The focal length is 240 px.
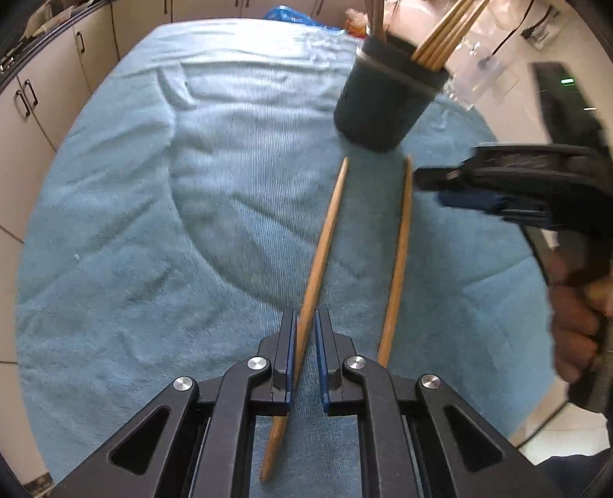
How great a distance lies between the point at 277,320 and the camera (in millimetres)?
135

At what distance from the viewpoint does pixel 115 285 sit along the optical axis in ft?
0.368

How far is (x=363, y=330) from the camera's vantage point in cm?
14.6

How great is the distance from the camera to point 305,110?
207mm

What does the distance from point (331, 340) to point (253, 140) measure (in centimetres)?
15.9

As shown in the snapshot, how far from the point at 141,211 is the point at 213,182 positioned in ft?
0.179

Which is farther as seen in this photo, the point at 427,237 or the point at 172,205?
the point at 427,237

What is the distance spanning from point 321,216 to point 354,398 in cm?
12.5

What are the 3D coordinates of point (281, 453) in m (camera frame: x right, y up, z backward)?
(-0.015, -0.119, -0.103)

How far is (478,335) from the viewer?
170 mm

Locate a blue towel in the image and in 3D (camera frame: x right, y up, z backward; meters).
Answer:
[149, 226], at (-0.101, 0.015, -0.131)

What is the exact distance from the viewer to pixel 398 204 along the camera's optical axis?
194mm

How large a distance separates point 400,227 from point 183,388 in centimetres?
17.9

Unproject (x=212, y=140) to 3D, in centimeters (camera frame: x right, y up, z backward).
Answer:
(-7.4, 8.6, -16.7)

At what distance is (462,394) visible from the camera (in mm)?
145

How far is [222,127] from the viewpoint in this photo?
175 mm

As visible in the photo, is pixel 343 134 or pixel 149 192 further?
pixel 343 134

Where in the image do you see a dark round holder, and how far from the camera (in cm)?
[385, 101], 15.9 cm

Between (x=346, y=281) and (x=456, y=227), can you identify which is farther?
(x=456, y=227)
